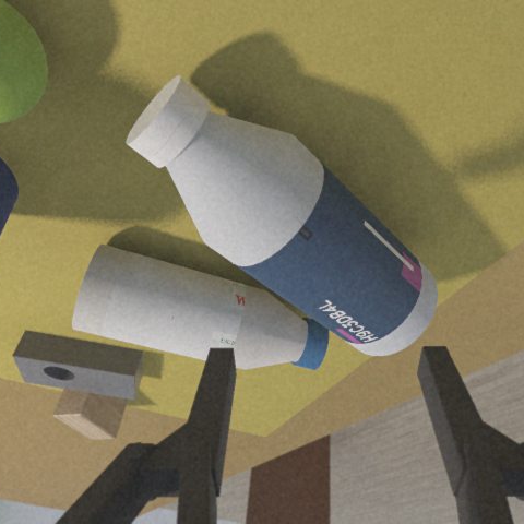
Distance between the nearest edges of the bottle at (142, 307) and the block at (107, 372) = 84 millimetres
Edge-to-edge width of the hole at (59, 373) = 23 millimetres
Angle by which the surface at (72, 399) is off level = 90 degrees
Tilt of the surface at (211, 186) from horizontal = 29 degrees
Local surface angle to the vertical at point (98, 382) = 90 degrees
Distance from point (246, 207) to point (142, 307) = 103 millimetres
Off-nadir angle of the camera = 50 degrees
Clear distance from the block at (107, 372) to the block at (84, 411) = 9 millimetres
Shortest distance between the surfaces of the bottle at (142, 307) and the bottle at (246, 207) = 20 millimetres
